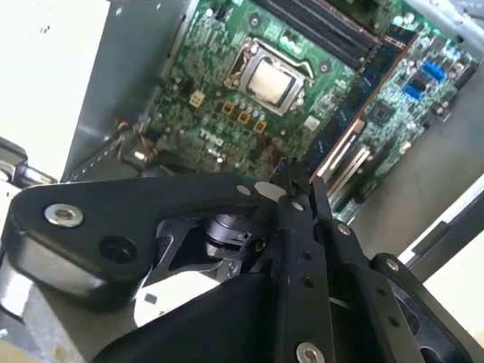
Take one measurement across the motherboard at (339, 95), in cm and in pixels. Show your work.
Actual span ≈ 25.0 cm
Endpoints: (185, 34), (425, 129)
Span in pixels = √((425 - 185)² + (129 - 34)²) = 258 px
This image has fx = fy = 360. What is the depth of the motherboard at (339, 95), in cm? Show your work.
Distance from the camera = focal length · actual span / span in pixels = 360 · 25.0 / 258 = 34.9 cm
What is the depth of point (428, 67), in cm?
33.0
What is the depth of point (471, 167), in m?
0.276
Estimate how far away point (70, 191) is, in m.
0.075
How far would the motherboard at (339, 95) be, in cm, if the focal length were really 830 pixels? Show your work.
Distance from the camera = focal length · actual span / span in pixels = 830 · 25.0 / 258 = 80.4 cm
